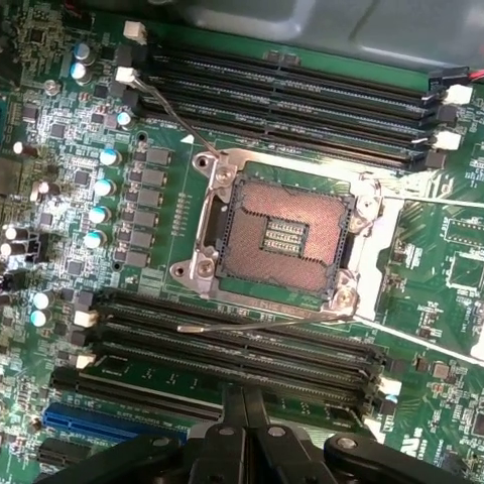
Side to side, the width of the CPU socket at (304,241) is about 8.7 centimetres.
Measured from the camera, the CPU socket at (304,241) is 19.7 centimetres away.
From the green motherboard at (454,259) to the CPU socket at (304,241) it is 7.5 centimetres.
